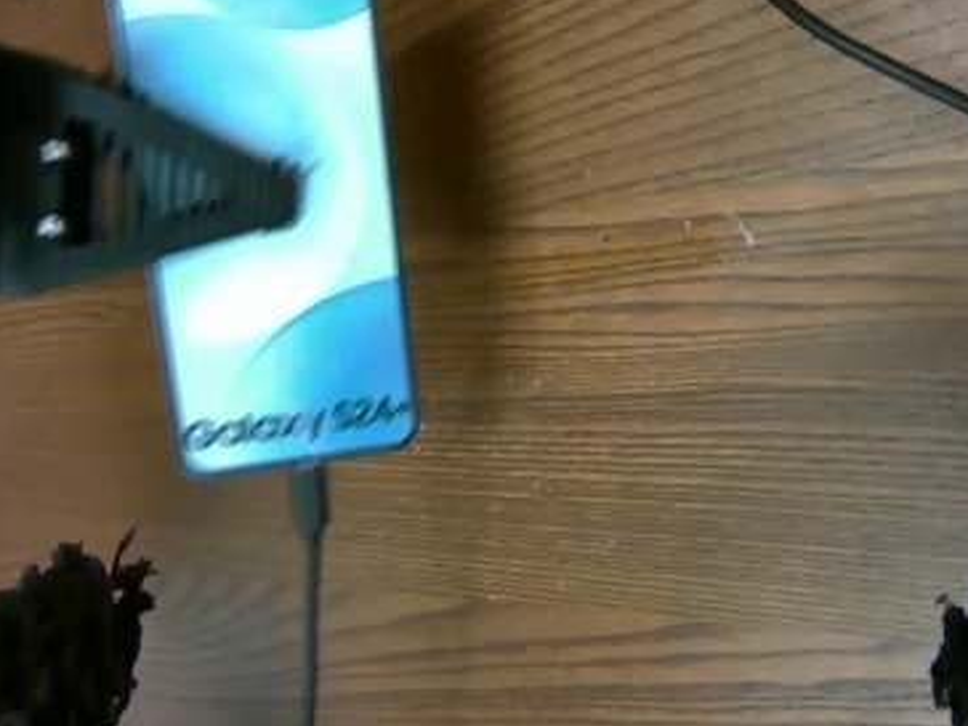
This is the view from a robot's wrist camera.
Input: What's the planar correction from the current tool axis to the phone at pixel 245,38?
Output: You'd move 3.7 in left and 1.3 in up.
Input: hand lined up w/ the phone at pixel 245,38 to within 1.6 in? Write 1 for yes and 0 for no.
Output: 0
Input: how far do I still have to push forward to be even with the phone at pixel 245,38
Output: 7.5 in from the fingertips.
